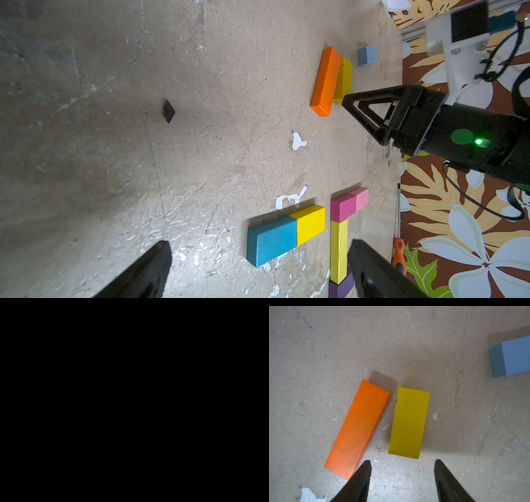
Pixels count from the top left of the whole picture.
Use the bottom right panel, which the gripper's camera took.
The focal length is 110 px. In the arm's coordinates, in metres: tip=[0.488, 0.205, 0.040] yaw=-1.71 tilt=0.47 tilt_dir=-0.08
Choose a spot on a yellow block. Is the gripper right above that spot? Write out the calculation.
Yellow block: pixel (409, 423)
Going straight down, the gripper lands at: (402, 460)
Gap right in the image ~ 0.006 m
Gap up in the image ~ 0.033 m
Image right, in the arm's axes = (cos(yaw), sin(yaw)) = (cos(-1.71), sin(-1.71)) = (-0.139, -0.990)
Image up, in the arm's axes = (-sin(yaw), cos(yaw)) = (0.990, -0.139)
Move = gap right * image right + gap up * image up = 0.006 * (-0.139, -0.990) + 0.033 * (0.990, -0.139) = (0.032, -0.011) m
Goal = tip + move = (0.488, 0.205) + (0.032, -0.011) = (0.520, 0.194) m
Length of the move = sqrt(0.032**2 + (-0.011)**2) = 0.034 m
Lined up (within 0.02 m)? 0.034 >= 0.02, so no
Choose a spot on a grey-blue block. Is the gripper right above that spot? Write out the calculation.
Grey-blue block: pixel (527, 355)
Going straight down, the gripper lands at: (402, 460)
Gap right in the image ~ 0.113 m
Gap up in the image ~ 0.093 m
Image right, in the arm's axes = (cos(yaw), sin(yaw)) = (cos(-1.71), sin(-1.71)) = (-0.139, -0.990)
Image up, in the arm's axes = (-sin(yaw), cos(yaw)) = (0.990, -0.139)
Move = gap right * image right + gap up * image up = 0.113 * (-0.139, -0.990) + 0.093 * (0.990, -0.139) = (0.076, -0.125) m
Goal = tip + move = (0.488, 0.205) + (0.076, -0.125) = (0.564, 0.080) m
Length of the move = sqrt(0.076**2 + (-0.125)**2) = 0.146 m
Lined up (within 0.02 m)? 0.146 >= 0.02, so no
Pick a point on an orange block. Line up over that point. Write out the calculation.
Orange block: pixel (357, 428)
Going straight down, the gripper lands at: (402, 460)
Gap right in the image ~ -0.043 m
Gap up in the image ~ 0.028 m
Image right, in the arm's axes = (cos(yaw), sin(yaw)) = (cos(-1.71), sin(-1.71)) = (-0.139, -0.990)
Image up, in the arm's axes = (-sin(yaw), cos(yaw)) = (0.990, -0.139)
Move = gap right * image right + gap up * image up = -0.043 * (-0.139, -0.990) + 0.028 * (0.990, -0.139) = (0.034, 0.039) m
Goal = tip + move = (0.488, 0.205) + (0.034, 0.039) = (0.522, 0.244) m
Length of the move = sqrt(0.034**2 + 0.039**2) = 0.052 m
Lined up before the move (within 0.02 m)? 0.052 >= 0.02, so no
